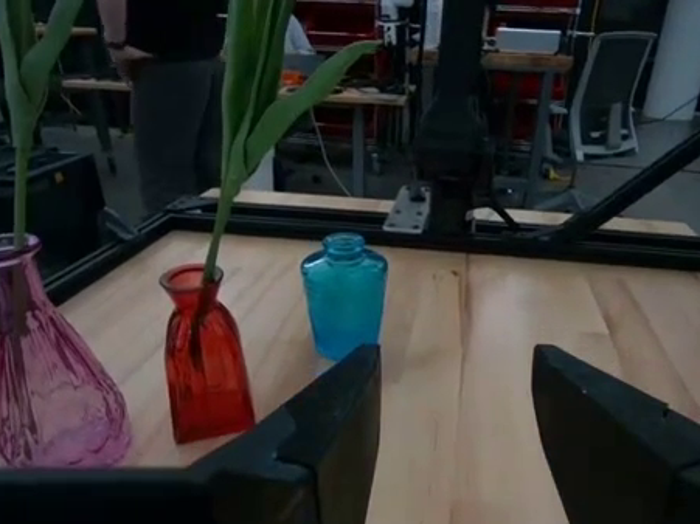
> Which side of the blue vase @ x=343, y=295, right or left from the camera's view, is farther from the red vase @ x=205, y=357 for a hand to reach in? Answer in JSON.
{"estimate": "right"}
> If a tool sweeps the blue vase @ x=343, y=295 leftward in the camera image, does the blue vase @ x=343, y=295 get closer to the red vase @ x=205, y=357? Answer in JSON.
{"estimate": "yes"}
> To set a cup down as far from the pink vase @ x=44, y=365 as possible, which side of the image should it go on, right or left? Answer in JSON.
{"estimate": "right"}
